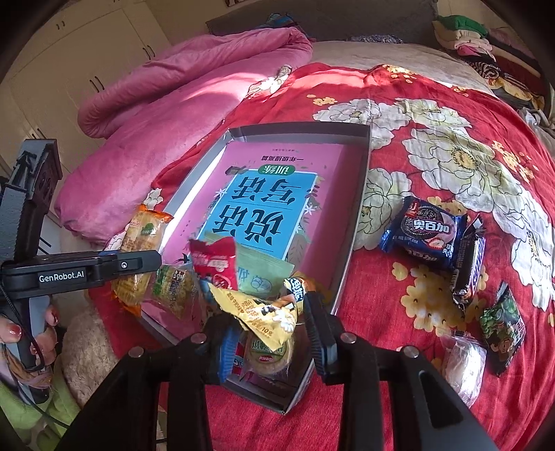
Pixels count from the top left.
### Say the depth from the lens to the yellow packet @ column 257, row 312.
10 cm

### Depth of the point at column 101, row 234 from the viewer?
31 cm

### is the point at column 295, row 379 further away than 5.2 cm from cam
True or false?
true

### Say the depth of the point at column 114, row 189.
29 cm

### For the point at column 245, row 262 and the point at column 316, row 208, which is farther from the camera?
the point at column 316, row 208

